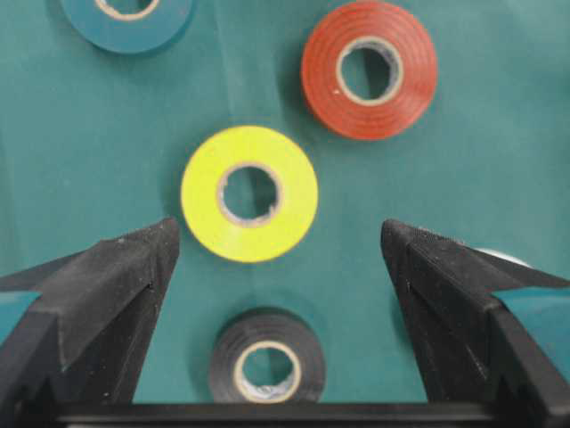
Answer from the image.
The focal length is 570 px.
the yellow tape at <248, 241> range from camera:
31.7 centimeters
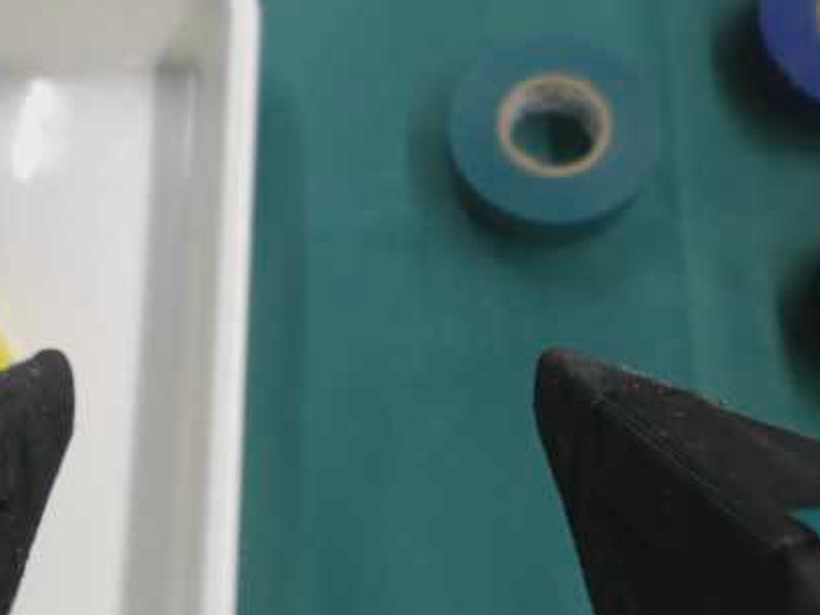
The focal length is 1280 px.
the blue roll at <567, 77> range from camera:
44.2 centimeters
